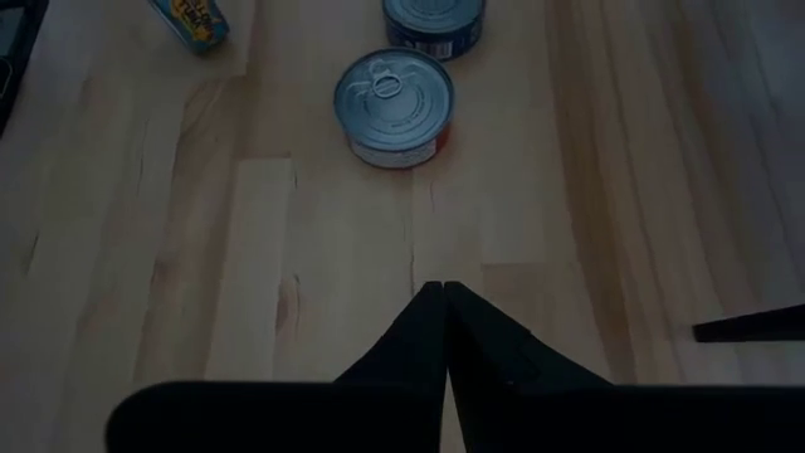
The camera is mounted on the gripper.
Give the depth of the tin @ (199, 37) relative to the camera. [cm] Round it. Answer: 33 cm
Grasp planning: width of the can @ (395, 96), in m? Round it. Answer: 0.08 m
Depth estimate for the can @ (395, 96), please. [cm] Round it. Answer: 29 cm
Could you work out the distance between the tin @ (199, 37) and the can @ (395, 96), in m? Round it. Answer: 0.18 m
